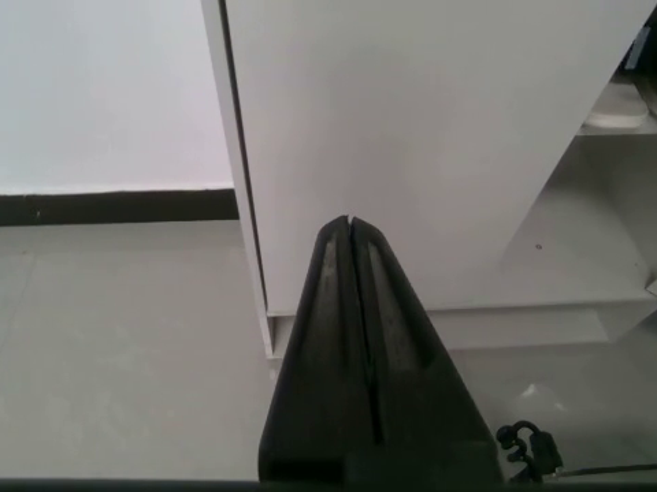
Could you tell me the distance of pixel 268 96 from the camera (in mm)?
294

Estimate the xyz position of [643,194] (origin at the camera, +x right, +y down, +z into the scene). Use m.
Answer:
(0.418, -0.068, 0.599)

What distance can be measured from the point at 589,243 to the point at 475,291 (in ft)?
0.65

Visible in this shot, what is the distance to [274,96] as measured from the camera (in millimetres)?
294

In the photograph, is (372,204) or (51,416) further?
(51,416)

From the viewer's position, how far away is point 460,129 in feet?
1.09

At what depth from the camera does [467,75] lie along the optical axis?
0.979 feet

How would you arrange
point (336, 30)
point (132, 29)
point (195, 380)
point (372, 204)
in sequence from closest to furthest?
point (336, 30), point (372, 204), point (132, 29), point (195, 380)

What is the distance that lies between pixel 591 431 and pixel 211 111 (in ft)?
2.29

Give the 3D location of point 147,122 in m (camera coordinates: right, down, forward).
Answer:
(-0.263, -0.179, 0.632)

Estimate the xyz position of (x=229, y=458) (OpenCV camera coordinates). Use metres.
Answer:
(-0.132, 0.281, 0.573)

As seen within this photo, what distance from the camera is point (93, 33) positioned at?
1.743 feet

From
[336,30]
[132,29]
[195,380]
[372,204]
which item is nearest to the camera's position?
[336,30]

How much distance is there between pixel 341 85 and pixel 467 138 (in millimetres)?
110

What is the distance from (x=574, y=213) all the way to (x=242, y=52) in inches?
21.26

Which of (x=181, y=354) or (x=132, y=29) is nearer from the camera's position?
(x=132, y=29)

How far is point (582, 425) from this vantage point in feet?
2.05

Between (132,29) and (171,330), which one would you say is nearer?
(132,29)

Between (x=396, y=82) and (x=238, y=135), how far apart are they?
0.11 m

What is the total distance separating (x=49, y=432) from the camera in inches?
22.74

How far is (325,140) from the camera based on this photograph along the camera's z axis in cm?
32.8

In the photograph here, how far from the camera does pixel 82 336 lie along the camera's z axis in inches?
25.80

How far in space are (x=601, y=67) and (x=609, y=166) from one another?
1.390 feet
